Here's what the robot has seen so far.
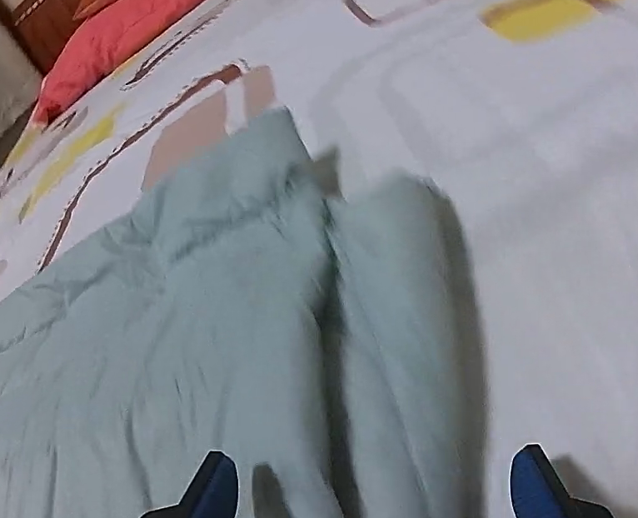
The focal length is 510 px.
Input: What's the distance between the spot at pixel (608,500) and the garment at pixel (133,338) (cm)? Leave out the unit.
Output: 19.4
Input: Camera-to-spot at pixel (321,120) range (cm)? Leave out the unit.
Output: 31.4
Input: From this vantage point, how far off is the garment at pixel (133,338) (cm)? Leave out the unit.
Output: 21.5
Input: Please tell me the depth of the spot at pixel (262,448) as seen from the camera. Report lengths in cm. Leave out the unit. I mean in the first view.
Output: 14.0
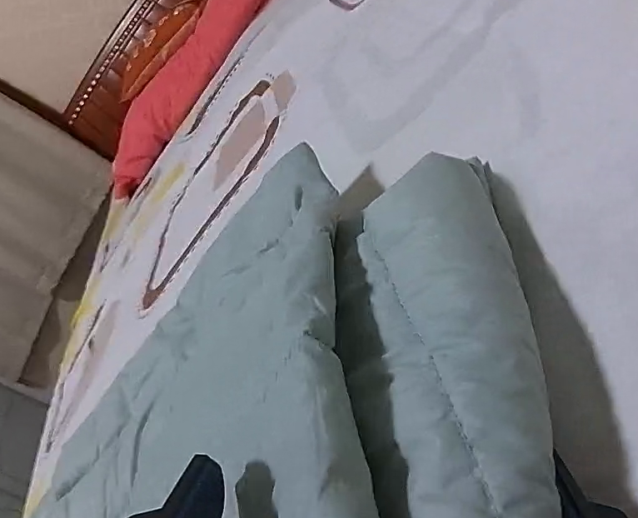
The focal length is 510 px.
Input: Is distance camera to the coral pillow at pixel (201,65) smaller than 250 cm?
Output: Yes.
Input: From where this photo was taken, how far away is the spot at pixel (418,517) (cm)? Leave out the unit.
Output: 9.4
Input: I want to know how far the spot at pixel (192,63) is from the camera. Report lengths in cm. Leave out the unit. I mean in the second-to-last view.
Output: 61.7
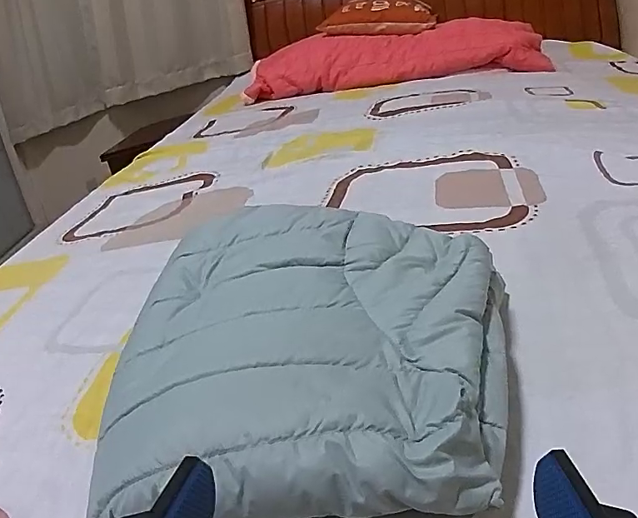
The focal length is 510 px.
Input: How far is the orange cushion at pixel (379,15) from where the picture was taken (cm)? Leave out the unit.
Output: 141.9
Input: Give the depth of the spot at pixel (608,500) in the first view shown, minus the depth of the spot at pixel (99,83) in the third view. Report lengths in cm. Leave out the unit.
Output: -182.9
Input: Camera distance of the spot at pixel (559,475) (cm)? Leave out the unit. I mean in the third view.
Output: 8.7
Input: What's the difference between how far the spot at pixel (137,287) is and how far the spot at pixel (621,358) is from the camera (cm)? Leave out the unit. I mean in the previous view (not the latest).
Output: 48.2
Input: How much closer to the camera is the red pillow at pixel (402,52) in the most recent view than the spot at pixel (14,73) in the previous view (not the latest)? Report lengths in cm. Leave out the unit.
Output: 28.2
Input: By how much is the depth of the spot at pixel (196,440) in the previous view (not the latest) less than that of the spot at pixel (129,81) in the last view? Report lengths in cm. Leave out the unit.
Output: 172.7
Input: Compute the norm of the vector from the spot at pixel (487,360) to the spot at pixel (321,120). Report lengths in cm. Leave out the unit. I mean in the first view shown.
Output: 20.9
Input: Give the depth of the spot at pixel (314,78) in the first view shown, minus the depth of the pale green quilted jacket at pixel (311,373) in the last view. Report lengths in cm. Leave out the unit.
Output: 12.8
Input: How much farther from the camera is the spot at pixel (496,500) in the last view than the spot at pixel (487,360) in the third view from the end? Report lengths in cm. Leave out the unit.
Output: 4.0
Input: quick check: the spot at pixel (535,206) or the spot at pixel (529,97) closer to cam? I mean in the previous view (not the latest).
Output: spot at pixel (535,206)
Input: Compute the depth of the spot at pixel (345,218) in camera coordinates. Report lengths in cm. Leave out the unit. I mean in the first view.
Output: 19.6
